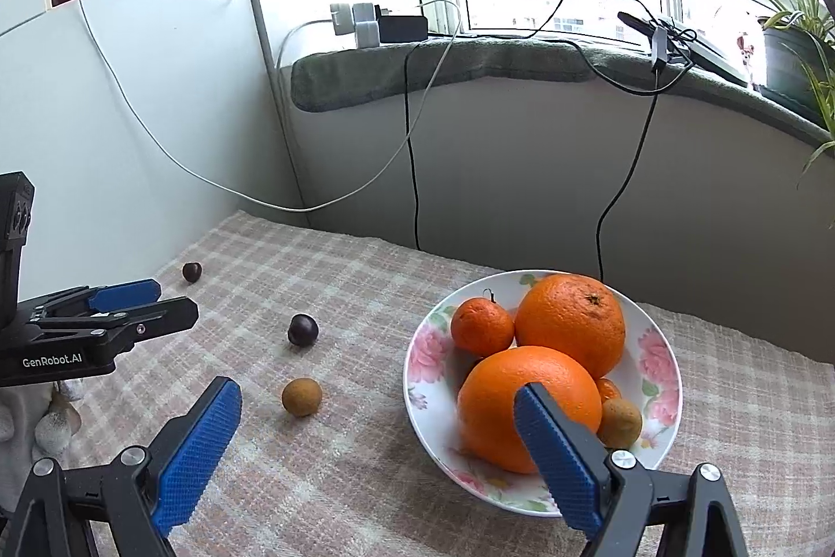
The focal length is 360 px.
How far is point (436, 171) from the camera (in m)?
0.421
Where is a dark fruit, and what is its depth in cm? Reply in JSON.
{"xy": [302, 330], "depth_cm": 27.0}
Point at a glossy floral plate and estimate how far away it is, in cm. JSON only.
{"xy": [647, 374], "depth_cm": 17.3}
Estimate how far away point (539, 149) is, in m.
0.335
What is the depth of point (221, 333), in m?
0.304
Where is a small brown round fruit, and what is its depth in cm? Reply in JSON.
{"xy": [302, 395], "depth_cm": 21.8}
